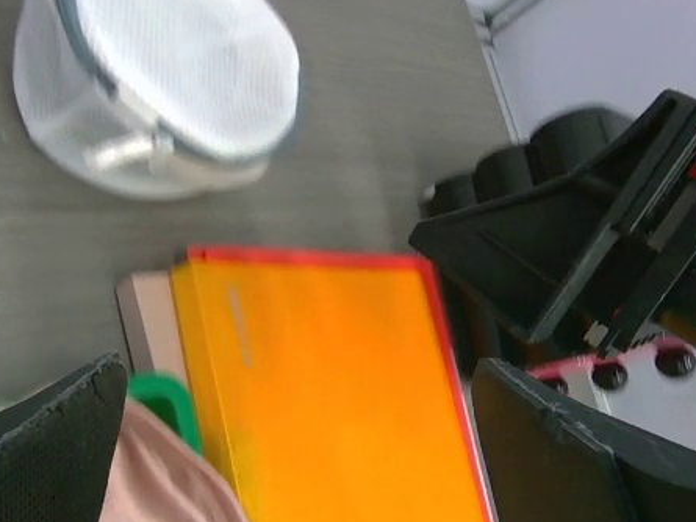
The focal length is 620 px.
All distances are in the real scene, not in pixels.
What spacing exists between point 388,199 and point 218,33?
25.3 cm

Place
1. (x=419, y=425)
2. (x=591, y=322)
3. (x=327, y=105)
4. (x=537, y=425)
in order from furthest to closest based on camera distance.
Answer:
1. (x=327, y=105)
2. (x=419, y=425)
3. (x=591, y=322)
4. (x=537, y=425)

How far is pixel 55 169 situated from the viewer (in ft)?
1.265

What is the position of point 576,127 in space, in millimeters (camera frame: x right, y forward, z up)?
(179, 497, 105)

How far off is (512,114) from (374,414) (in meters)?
0.532

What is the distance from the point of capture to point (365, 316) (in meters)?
0.476

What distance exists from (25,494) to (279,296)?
33.1 centimetres

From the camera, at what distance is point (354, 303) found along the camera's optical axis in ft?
1.551

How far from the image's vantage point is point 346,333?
17.85 inches

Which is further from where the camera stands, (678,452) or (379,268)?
(379,268)

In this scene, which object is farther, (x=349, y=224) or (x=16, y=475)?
(x=349, y=224)

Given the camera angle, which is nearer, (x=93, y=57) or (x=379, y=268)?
(x=93, y=57)

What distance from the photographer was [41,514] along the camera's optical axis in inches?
3.71

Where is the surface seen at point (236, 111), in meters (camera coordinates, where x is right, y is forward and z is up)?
(-0.064, 0.355, 0.085)

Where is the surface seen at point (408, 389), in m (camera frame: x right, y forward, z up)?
(0.048, 0.480, -0.101)

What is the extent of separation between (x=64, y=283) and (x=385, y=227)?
0.292 metres

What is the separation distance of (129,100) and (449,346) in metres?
0.348

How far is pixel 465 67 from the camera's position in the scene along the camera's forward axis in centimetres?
75.4

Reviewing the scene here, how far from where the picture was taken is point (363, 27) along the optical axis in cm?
64.8

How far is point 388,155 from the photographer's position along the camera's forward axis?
605 millimetres

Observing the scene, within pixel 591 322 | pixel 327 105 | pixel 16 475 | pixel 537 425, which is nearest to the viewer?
pixel 16 475

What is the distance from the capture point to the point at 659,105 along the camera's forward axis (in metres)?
0.216

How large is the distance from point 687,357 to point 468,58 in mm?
434
